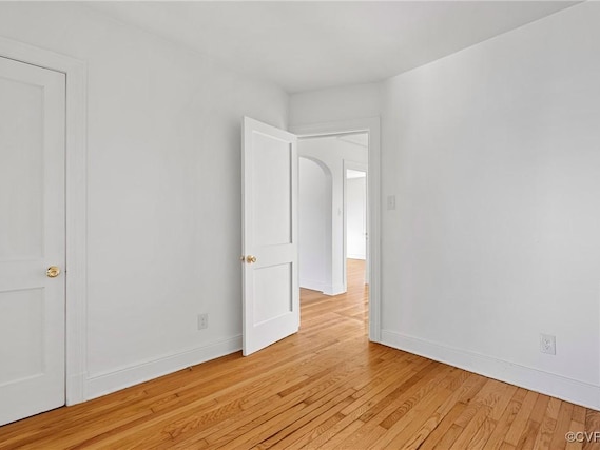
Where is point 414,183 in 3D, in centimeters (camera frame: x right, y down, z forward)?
(102, -37, 319)

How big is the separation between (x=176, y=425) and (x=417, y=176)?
2614 millimetres

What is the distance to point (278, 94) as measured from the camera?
3.67 meters

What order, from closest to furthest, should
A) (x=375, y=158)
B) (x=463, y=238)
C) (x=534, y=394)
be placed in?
(x=534, y=394) → (x=463, y=238) → (x=375, y=158)

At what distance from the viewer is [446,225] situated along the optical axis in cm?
298

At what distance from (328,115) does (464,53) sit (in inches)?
51.7

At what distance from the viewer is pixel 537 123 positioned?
247 centimetres

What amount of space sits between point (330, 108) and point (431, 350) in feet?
8.10

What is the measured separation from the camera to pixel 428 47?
2798 millimetres

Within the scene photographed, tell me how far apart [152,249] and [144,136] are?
2.72 ft

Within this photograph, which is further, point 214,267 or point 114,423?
point 214,267

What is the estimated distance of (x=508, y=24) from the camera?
2487 mm

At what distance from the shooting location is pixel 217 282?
310 centimetres

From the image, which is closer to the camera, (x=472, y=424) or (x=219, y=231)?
(x=472, y=424)

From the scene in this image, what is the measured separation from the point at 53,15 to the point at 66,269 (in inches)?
61.6

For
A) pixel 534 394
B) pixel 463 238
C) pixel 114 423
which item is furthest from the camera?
pixel 463 238

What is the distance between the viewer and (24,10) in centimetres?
205

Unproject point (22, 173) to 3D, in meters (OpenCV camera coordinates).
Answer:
(-1.63, -0.30, 2.07)

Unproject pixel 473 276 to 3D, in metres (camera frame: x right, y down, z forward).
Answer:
(1.36, 0.40, 2.82)

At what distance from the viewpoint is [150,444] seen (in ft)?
6.12

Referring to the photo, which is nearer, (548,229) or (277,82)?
(548,229)

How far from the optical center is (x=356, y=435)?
194 centimetres

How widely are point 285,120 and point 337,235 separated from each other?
8.20ft
